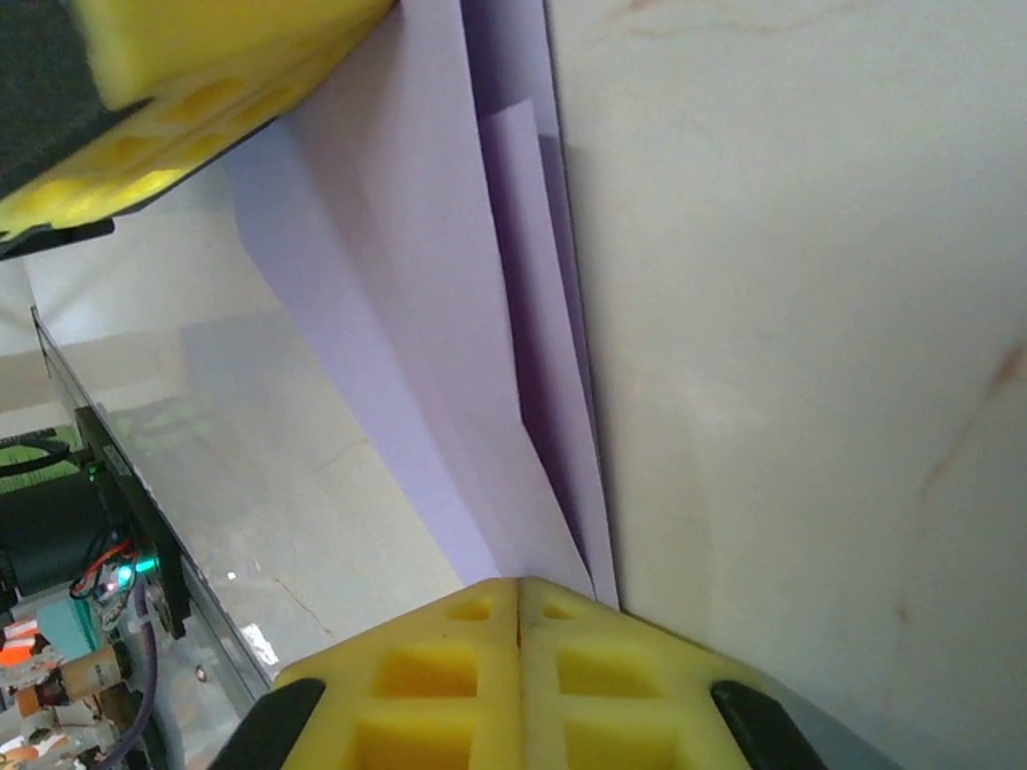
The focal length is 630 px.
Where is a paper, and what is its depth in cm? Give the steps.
Position in the image: (361, 196)
Edges: (338, 71), (450, 562)
Size in pixels = sqrt((450 - 338)^2 + (562 - 71)^2) = 504 px
Actual size: about 8.2 cm
Depth = focal length * actual size / size in pixels = 630 * 8.2 / 504 = 10.2 cm
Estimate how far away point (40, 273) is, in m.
0.464
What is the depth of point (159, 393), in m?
0.259
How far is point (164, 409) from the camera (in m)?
0.262
